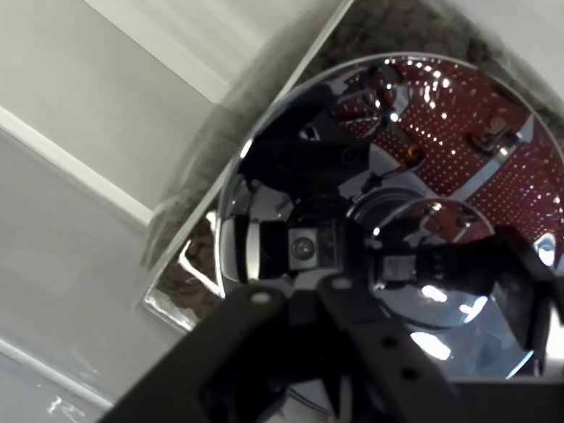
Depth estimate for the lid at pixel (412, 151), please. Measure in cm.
I'd estimate 17.4 cm.
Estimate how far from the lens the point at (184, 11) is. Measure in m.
I'd estimate 0.341 m.
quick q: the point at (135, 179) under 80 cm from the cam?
Yes.
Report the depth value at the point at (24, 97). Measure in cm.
I'd estimate 32.3 cm.
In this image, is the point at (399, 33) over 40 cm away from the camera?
No.
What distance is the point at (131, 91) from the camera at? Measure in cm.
35.8 cm or so.
